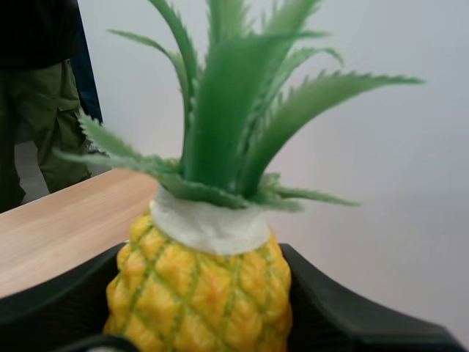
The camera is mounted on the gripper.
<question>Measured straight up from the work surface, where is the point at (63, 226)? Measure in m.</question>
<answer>0.000 m.</answer>
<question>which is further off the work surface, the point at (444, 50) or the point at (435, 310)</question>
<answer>The point at (444, 50).</answer>
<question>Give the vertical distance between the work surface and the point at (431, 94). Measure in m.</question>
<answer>0.367 m.</answer>
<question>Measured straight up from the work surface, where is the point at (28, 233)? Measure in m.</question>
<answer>0.000 m.</answer>
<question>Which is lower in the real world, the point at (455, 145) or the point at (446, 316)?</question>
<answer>The point at (446, 316).</answer>
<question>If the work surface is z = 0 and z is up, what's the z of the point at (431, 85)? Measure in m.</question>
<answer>0.375 m.</answer>
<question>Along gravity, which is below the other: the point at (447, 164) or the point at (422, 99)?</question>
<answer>The point at (447, 164).</answer>
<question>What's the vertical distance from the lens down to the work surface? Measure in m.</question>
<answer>0.424 m.</answer>
